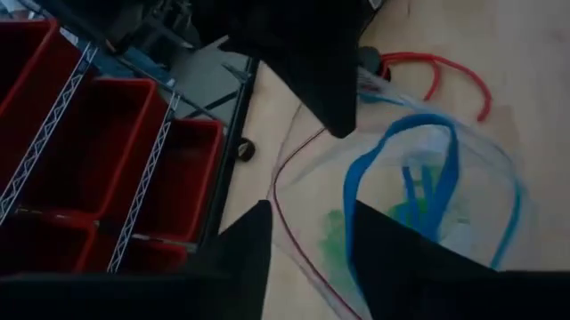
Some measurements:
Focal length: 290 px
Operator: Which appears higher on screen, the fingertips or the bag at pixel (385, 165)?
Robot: the bag at pixel (385, 165)
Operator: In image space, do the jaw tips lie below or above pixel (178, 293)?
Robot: above
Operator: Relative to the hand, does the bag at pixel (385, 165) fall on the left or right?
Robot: right
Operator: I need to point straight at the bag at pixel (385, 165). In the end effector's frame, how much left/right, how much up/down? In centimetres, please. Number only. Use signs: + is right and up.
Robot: (9.5, -5.3)
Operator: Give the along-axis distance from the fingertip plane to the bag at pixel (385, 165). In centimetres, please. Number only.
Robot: 19.3
